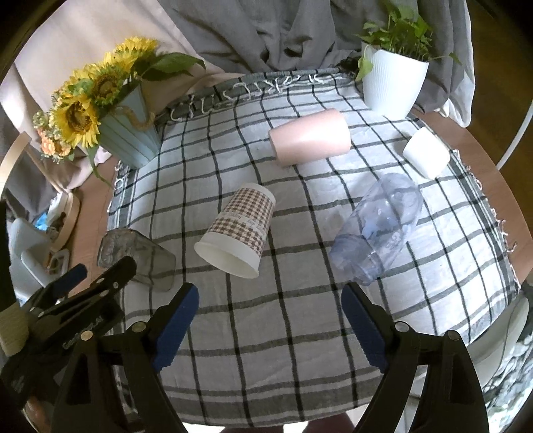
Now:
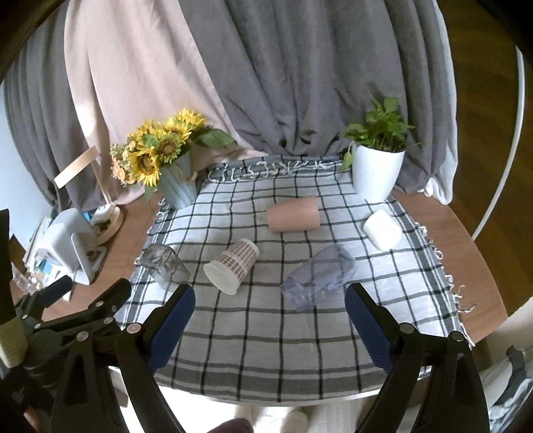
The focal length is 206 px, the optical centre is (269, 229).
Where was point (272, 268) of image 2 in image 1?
[298, 221]
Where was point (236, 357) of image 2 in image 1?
[285, 372]
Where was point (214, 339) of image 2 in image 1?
[243, 354]
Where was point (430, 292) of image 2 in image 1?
[483, 230]
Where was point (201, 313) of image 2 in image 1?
[209, 318]
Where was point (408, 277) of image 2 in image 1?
[462, 213]
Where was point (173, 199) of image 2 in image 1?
[130, 155]
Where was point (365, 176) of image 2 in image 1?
[382, 87]
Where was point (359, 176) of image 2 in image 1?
[373, 87]
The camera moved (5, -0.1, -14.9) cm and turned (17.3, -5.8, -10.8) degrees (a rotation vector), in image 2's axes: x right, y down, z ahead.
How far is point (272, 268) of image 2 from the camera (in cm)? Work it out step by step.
Same point in image 1: (298, 221)
Lens distortion: small
With the camera's turn undone = (298, 221) rotated by (-17.3, 5.8, 10.8) degrees = (316, 293)
Shift in x = 316 − 272 = 44 px
Pixels from centre = 316 − 269 = 47 px
Depth = (focal length × move right − pixels from centre × move ahead) ÷ shift = (206 × 5 − 47 × (-14.9)) ÷ 44 = (1030 − (-700.3)) ÷ 44 = 1730.3 ÷ 44 = 39.3 cm
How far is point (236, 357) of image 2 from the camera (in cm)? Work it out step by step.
Same point in image 1: (285, 372)
Lens distortion: too large to triangulate
Depth by eye ≈ 27.3 cm
